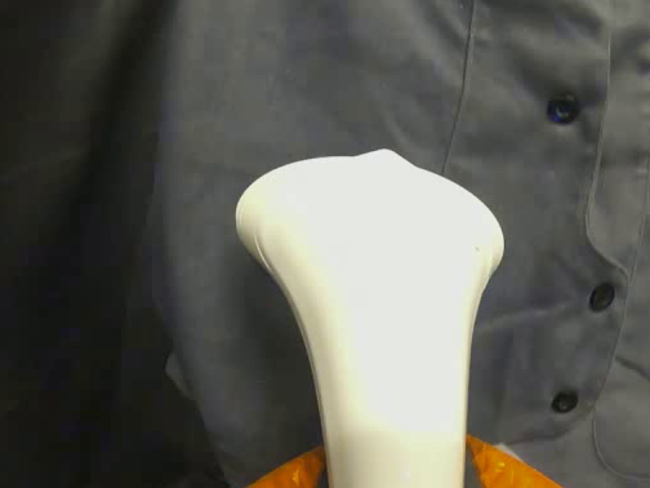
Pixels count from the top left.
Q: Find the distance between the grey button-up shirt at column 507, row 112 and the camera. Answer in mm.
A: approximately 185 mm
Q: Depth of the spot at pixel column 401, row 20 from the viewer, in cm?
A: approximately 18.5 cm
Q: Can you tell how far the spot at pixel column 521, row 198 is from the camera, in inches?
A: approximately 7.5 in
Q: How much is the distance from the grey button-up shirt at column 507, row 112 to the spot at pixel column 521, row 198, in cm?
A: approximately 5.0 cm
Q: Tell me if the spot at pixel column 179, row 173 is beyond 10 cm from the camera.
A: yes
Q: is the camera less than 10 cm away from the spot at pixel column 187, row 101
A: no
